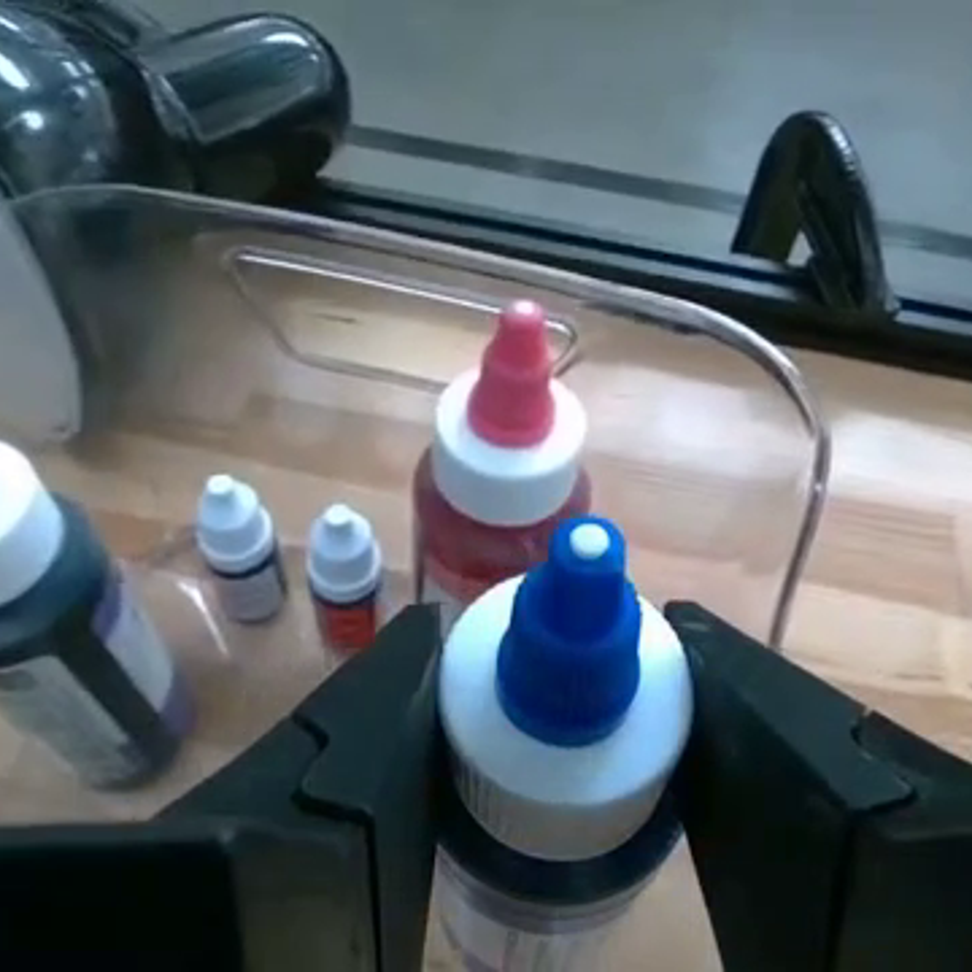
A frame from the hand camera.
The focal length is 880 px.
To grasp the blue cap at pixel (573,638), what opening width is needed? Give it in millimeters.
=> About 12 mm, judging by the image.
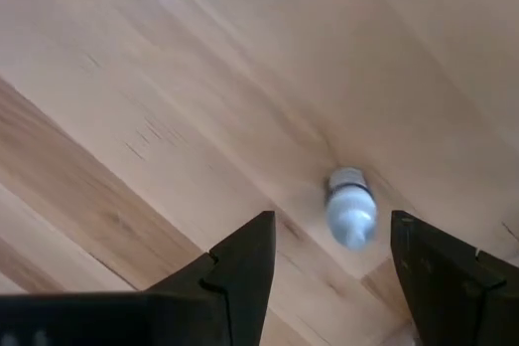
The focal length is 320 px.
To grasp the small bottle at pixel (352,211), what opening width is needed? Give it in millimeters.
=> About 17 mm, judging by the image.
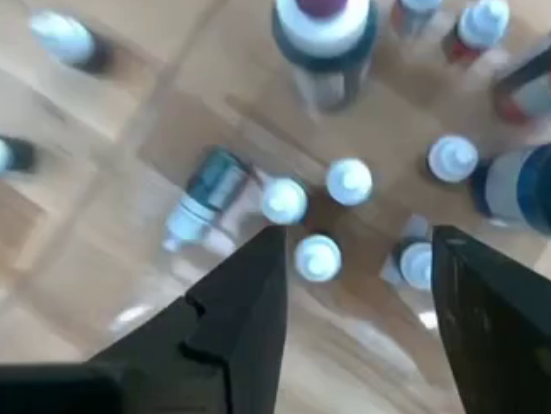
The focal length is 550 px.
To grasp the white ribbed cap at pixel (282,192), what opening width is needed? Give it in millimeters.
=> About 17 mm, judging by the image.
